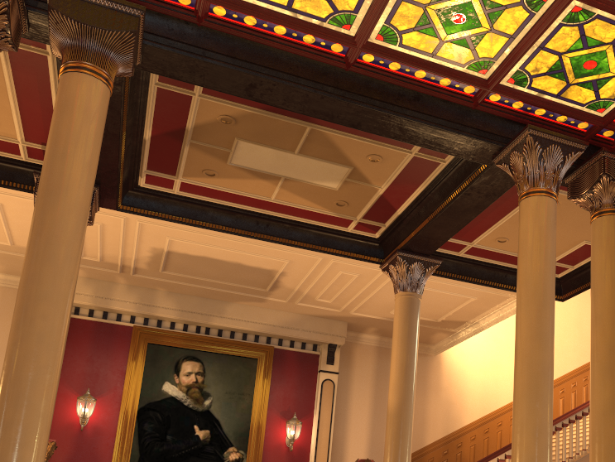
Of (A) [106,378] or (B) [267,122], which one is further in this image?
(A) [106,378]

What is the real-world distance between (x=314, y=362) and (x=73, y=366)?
14.0 ft

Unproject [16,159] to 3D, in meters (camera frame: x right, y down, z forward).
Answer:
(-3.29, -0.74, 9.10)

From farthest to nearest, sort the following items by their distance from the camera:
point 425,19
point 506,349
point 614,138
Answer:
1. point 506,349
2. point 614,138
3. point 425,19

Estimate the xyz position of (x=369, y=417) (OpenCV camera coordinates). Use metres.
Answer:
(1.24, 3.69, 14.03)

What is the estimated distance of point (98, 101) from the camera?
5.83 meters

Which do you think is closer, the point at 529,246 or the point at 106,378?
the point at 529,246

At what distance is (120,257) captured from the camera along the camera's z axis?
39.1ft

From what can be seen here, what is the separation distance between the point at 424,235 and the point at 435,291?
10.4 feet

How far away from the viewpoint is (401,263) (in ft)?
31.2

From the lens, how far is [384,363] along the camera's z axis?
14.6 m

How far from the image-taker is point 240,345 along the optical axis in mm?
13630

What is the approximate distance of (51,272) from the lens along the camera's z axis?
522 cm

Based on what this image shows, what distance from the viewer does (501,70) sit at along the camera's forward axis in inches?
255

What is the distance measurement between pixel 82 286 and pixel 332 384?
4.75 metres

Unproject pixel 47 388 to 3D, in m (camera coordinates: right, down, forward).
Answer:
(-1.71, 1.06, 4.96)

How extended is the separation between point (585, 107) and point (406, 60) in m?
1.77

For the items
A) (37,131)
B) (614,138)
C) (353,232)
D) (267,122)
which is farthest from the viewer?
(353,232)

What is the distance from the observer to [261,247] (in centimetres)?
1105

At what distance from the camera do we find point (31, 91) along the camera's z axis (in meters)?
7.81

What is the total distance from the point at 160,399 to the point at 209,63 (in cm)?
795

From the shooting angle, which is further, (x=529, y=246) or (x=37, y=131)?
(x=37, y=131)

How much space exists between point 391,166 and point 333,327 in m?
6.20
